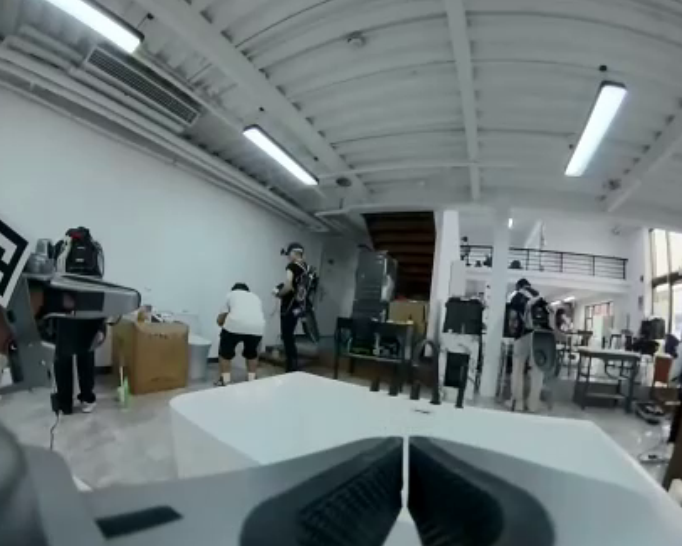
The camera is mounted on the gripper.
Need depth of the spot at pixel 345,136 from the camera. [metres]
It's 2.806 metres away.
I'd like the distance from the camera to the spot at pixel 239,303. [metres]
2.682 metres, roughly.
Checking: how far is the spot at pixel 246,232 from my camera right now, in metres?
The depth is 4.052 metres.
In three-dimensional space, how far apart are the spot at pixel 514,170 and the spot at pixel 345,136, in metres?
About 2.042 metres.
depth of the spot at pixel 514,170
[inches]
That's 100.1 inches.
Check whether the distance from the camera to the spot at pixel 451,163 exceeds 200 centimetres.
Yes
